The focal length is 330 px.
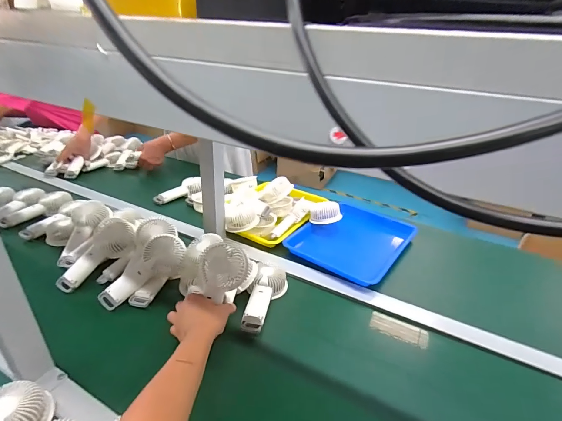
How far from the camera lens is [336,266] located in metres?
0.78

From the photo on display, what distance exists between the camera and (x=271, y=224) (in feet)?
2.84

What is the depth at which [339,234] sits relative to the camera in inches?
35.29

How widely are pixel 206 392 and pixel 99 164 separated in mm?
1026

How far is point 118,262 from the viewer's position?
0.70m

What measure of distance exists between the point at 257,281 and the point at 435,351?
350mm

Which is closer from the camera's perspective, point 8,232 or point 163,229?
point 163,229

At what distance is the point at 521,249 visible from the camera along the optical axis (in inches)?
43.86

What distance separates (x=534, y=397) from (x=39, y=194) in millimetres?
1261

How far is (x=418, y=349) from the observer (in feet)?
1.92

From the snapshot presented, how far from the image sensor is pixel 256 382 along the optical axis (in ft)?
1.63

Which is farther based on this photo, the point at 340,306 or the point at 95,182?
the point at 95,182

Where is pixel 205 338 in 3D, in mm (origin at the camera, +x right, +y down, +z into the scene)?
(-107, 181, 462)

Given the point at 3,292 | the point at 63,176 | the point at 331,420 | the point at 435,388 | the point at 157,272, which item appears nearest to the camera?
the point at 3,292

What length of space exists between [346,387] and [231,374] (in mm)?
176

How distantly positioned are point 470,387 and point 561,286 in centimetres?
73.9

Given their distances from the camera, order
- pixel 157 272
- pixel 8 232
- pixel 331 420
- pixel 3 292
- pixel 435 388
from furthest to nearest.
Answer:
1. pixel 8 232
2. pixel 157 272
3. pixel 435 388
4. pixel 331 420
5. pixel 3 292

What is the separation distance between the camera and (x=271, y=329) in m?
0.66

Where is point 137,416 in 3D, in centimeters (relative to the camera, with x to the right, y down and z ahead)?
(-13.4, 19.2, 30.4)

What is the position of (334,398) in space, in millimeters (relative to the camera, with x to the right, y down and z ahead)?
(80, 282, 488)

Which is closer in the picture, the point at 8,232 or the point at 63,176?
the point at 8,232

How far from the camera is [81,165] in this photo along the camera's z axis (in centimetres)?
116.5

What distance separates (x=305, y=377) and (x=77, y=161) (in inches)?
42.82
